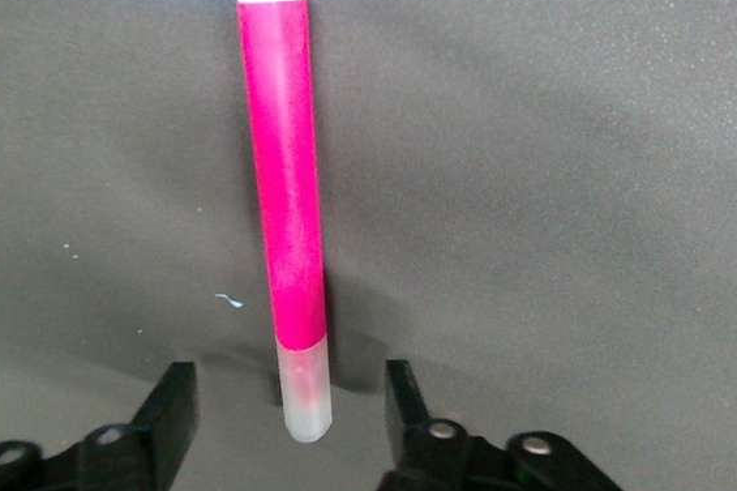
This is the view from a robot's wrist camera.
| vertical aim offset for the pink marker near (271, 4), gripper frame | 4.4 inches up. |
